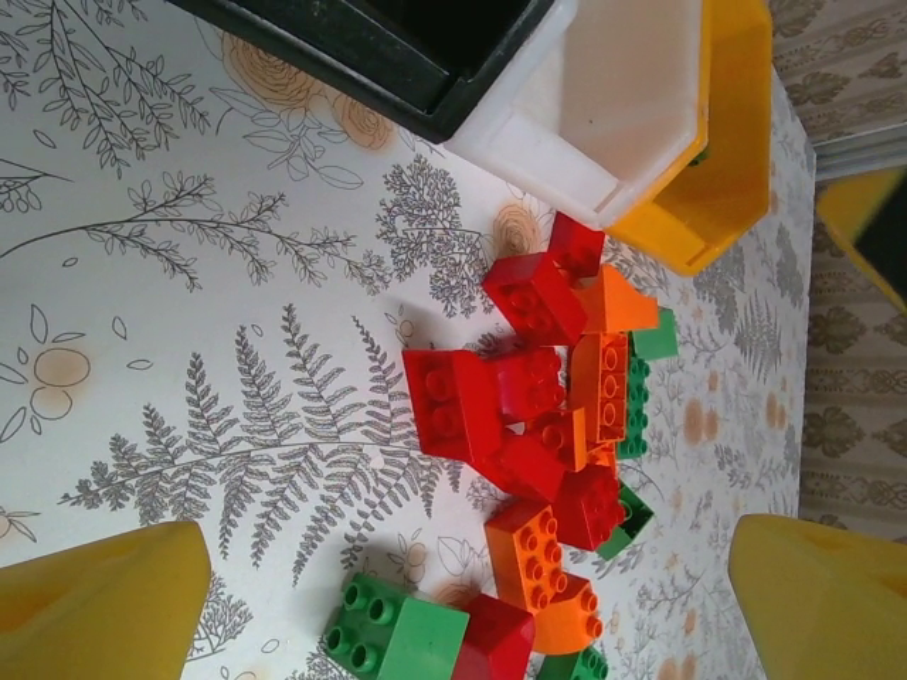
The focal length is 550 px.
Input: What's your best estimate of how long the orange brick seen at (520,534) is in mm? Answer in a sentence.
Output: My estimate is 52 mm.
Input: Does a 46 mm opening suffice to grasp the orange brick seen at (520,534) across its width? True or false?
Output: True
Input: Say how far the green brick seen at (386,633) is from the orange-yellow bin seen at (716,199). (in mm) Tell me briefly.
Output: Best guess: 338 mm.
